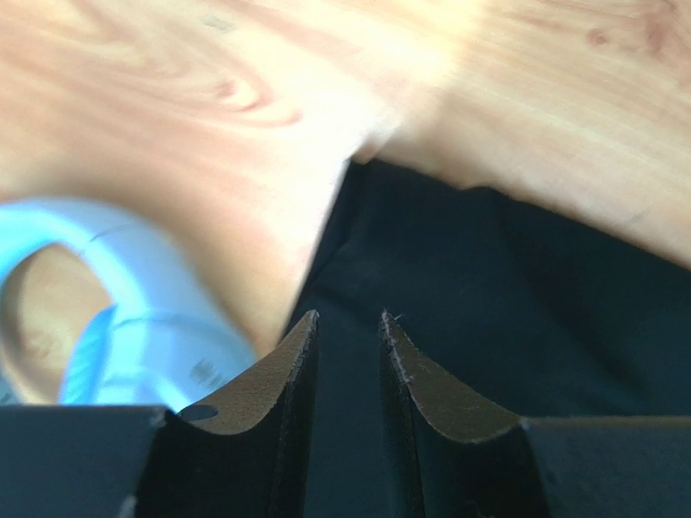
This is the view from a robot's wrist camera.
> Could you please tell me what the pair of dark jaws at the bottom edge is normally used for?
They are normally used for gripping and picking up objects.
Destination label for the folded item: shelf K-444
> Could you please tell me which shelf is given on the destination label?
Shelf K-444
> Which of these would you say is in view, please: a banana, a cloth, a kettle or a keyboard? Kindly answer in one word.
Cloth
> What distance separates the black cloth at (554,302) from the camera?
~0.219 m
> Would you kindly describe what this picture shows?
A dark gripper is held over a black cloth on a light wood-grain surface, with a blurry light-blue object with a rounded loop on the left.
